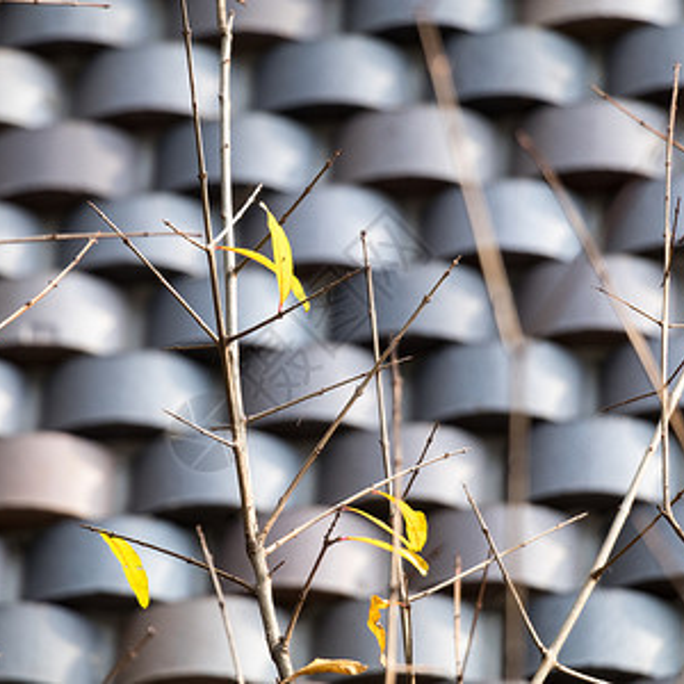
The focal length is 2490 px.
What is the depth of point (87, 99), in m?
2.764
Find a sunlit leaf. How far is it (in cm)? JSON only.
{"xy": [277, 261], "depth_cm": 148.2}
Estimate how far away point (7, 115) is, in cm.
274.7
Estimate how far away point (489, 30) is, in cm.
268.8
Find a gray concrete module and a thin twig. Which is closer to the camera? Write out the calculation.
Gray concrete module: pixel (340, 229), depth ≈ 258.1 cm
Thin twig: pixel (354, 400), depth ≈ 142.5 cm
Comparison: 142.5 < 258.1
Answer: thin twig
